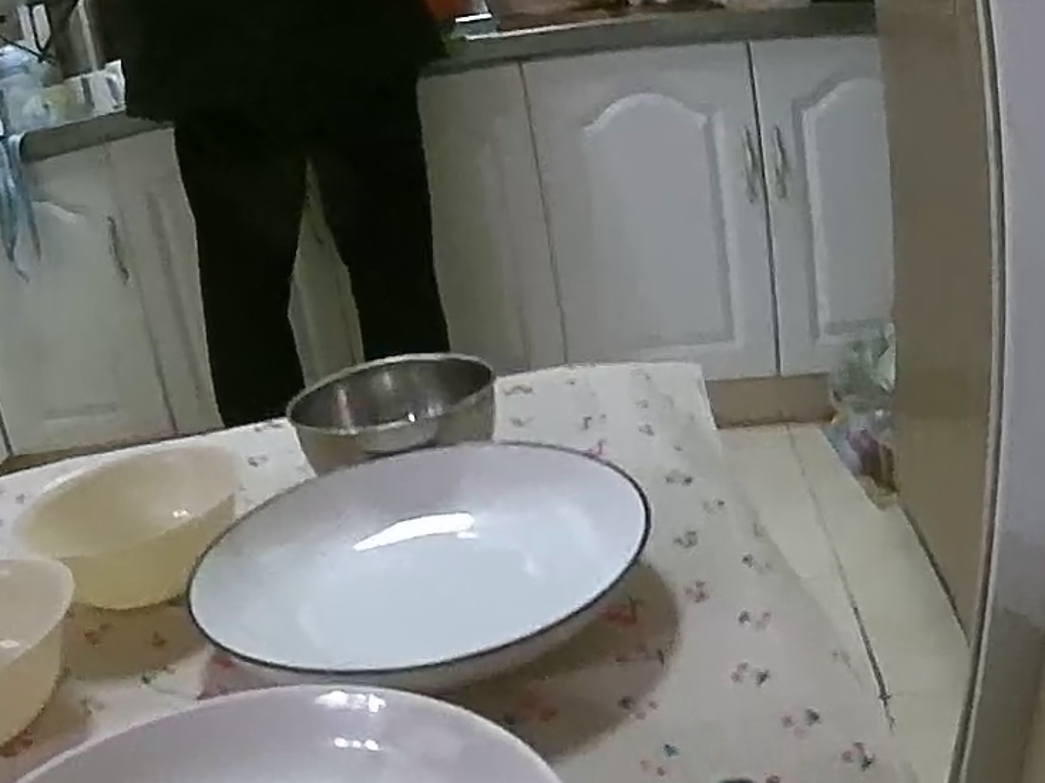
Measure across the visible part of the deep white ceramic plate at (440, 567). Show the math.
True size ~ 15.2 cm
Edges: (194, 619), (649, 525)
Apparent size = sqrt((649 - 194)**2 + (619 - 525)**2) = 465 px
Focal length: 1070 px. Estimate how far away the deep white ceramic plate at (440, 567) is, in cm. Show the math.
Distance = focal length * true size / apparent size = 1070 * 15.2 / 465 = 35.0 cm
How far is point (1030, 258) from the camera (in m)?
0.442
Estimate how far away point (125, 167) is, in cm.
169.2
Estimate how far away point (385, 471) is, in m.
0.414
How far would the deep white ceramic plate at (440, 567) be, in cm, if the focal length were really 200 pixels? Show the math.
Distance = focal length * true size / apparent size = 200 * 15.2 / 465 = 6.5 cm
